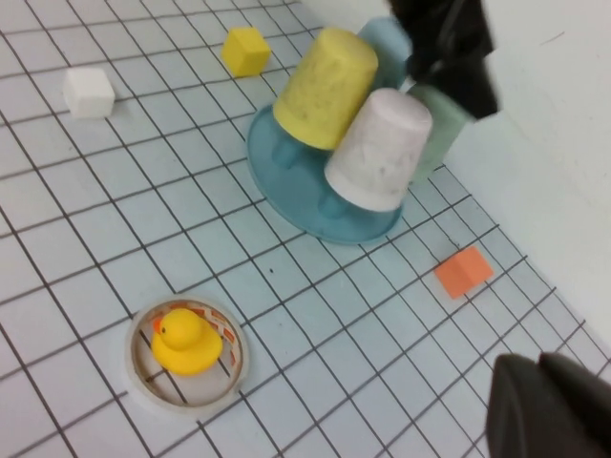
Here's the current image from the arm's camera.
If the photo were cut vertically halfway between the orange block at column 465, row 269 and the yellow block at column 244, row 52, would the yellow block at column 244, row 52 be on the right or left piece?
left

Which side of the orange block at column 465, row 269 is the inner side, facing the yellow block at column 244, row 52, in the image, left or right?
left

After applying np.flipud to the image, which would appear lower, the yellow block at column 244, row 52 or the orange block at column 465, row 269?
the yellow block

